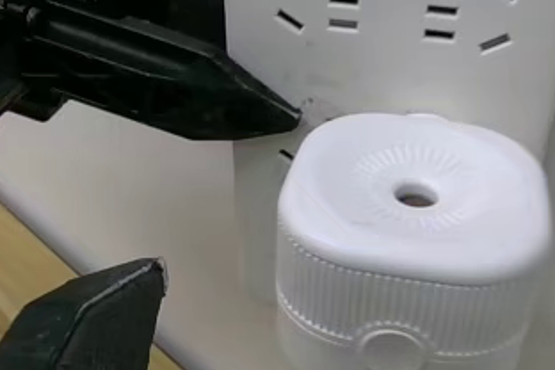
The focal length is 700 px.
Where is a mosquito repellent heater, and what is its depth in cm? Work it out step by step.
Position in the image: (411, 244)
Opposite edges: (278, 297), (532, 307)
Apparent size = √((532 - 278)² + (307 - 297)²) = 254 px
Real size ≈ 4.9 cm
Depth = focal length · real size / apparent size = 700 · 4.9 / 254 = 13.5 cm
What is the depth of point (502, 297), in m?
0.126
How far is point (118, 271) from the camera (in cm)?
9.9
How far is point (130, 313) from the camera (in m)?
0.089
